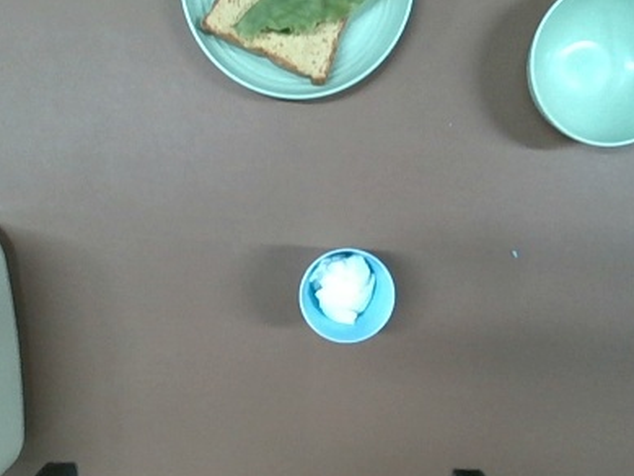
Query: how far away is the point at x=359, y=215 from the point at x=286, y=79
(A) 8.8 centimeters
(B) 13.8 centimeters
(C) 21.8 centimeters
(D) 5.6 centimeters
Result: (B) 13.8 centimeters
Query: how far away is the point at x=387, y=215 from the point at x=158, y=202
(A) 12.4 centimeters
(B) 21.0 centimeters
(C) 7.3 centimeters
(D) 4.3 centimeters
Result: (B) 21.0 centimeters
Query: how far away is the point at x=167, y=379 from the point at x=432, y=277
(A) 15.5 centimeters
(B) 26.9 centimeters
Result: (B) 26.9 centimeters
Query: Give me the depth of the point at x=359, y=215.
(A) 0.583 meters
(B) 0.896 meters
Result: (A) 0.583 meters
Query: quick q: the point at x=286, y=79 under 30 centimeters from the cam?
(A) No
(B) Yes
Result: (A) No
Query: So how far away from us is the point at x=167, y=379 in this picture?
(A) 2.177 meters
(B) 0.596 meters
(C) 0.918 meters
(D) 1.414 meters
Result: (B) 0.596 meters
